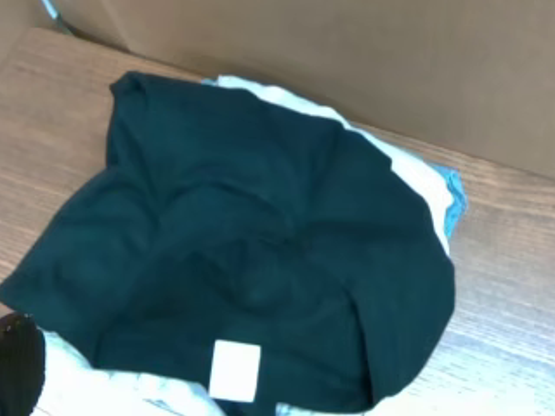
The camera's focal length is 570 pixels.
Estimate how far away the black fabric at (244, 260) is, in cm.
38.9
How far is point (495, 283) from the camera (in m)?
0.48
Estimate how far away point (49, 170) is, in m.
0.52
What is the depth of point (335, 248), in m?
0.38
